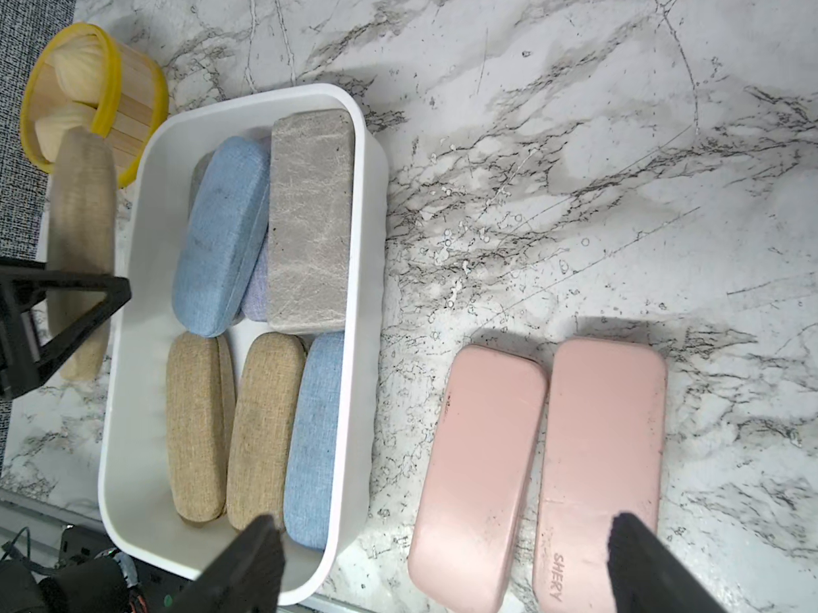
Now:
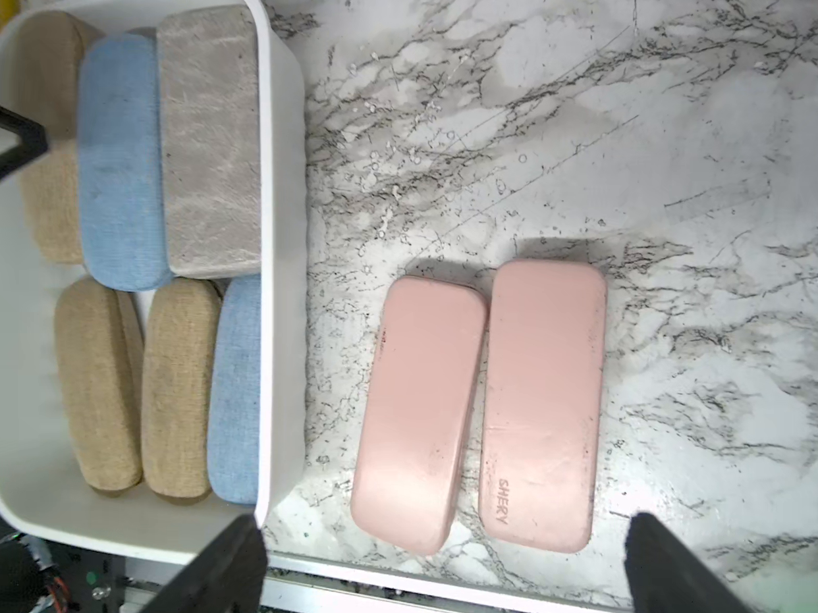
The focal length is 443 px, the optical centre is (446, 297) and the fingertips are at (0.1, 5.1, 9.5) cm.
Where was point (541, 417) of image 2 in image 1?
[598, 495]
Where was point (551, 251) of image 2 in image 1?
[611, 331]
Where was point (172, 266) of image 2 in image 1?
[271, 323]
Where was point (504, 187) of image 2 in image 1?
[567, 267]
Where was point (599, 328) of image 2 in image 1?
[659, 410]
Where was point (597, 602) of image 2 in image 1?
out of view
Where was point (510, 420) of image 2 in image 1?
[567, 494]
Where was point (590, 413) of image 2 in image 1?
[648, 496]
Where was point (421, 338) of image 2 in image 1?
[483, 404]
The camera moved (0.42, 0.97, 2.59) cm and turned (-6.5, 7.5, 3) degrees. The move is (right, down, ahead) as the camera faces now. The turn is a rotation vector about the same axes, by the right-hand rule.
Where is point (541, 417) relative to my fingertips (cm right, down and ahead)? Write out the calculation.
Same point in image 1: (598, 495)
Lens distortion: small
Without the rotation = (598, 495) rotated by (6.5, -7.5, -3) degrees = (539, 426)
Shift in y = 426 - 417 = 9 px, too small to triangulate
Depth ≈ 26.8 cm
Right of the camera ≈ 5.8 cm
Down from the camera ≈ 6.8 cm
From the fingertips = (right, down, depth) - fingertips = (5.8, 6.8, 26.8) - (0.1, 5.1, 9.5) = (5.7, 1.7, 17.3) cm
If I closed now, would that point be between the fingertips? no
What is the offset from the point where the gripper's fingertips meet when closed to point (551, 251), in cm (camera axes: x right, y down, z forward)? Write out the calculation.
Same point in image 1: (611, 331)
Lens distortion: small, but non-square pixels can throw off triangulation
Depth ≈ 29.8 cm
Right of the camera ≈ 7.1 cm
Down from the camera ≈ -2.9 cm
From the fingertips = (right, down, depth) - fingertips = (7.1, -2.9, 29.8) - (0.1, 5.1, 9.5) = (7.0, -8.0, 20.3) cm
If I closed now, would that point be between the fingertips? no
